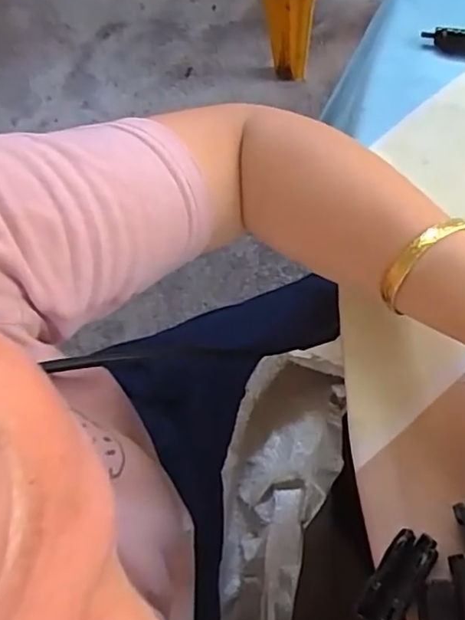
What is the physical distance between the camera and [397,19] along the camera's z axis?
0.393 m

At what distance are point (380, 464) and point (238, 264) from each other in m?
0.973

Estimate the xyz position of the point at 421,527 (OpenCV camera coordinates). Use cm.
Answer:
(9.5, 10.8, 28.9)

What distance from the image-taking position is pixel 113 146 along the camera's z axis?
0.988 feet

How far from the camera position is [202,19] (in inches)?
60.94

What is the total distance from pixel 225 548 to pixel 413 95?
41.7 centimetres

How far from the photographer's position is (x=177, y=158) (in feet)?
1.044

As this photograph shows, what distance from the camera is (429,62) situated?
14.65 inches

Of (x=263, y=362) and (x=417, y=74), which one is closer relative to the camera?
(x=417, y=74)

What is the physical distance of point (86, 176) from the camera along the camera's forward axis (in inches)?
10.92

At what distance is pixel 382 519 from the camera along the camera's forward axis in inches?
11.62

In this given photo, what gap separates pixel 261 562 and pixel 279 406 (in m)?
0.134

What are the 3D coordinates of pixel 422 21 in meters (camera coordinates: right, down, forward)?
(0.131, -0.199, 0.376)

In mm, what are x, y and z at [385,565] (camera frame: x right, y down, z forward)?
(73, 120, 279)

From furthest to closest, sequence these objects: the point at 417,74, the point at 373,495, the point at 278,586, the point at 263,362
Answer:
the point at 263,362, the point at 278,586, the point at 417,74, the point at 373,495

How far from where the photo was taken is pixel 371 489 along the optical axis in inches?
11.90

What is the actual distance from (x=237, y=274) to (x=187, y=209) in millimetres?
960

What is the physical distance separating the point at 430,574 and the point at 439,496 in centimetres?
3.7

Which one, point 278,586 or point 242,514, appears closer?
point 278,586

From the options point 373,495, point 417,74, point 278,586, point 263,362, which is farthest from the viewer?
point 263,362

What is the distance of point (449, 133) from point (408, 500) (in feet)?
0.729

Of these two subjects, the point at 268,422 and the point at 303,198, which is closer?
the point at 303,198

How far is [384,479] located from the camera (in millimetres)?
302
